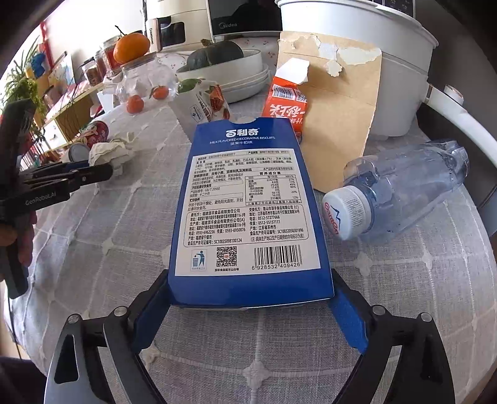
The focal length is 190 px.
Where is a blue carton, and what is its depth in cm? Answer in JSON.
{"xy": [249, 244], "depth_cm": 10.1}
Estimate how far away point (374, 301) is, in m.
0.099
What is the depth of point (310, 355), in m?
0.087
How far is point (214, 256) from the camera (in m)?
0.099
